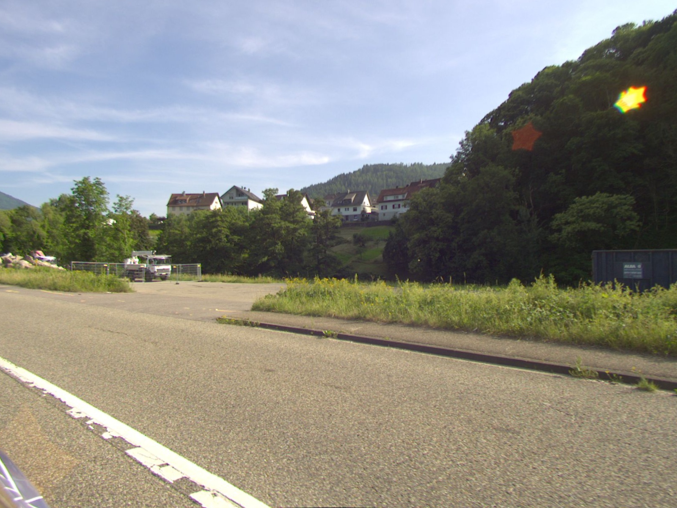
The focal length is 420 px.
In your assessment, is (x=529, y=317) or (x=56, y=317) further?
(x=56, y=317)

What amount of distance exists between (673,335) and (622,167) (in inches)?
3052

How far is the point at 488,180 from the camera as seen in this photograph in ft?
233

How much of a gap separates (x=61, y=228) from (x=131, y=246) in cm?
2147

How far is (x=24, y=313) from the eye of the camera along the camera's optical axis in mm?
12528

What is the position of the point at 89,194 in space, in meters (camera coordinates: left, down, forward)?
(37.32, -8.75, 63.05)

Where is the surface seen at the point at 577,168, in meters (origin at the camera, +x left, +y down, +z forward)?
(-38.34, -13.35, 68.01)

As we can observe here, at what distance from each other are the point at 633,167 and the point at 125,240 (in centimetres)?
8186

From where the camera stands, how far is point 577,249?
6354 centimetres

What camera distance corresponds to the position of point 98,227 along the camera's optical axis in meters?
68.3

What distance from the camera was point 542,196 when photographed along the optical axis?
3093 inches

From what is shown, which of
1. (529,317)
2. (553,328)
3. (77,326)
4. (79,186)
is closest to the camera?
(553,328)

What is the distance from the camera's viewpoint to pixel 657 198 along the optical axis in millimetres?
66134

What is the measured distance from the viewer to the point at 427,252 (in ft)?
253

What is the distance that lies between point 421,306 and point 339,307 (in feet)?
6.69

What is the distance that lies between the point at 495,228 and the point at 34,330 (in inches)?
2932

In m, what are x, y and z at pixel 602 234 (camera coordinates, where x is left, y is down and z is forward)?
(-39.66, -2.81, 63.79)

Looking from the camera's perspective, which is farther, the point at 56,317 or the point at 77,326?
the point at 56,317

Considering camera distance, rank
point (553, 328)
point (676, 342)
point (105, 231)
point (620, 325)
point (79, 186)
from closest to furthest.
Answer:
point (676, 342) → point (620, 325) → point (553, 328) → point (105, 231) → point (79, 186)

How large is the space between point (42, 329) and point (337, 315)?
6658mm

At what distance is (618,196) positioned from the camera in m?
70.5

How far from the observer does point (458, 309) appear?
8.21m

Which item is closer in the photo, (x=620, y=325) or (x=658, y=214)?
(x=620, y=325)
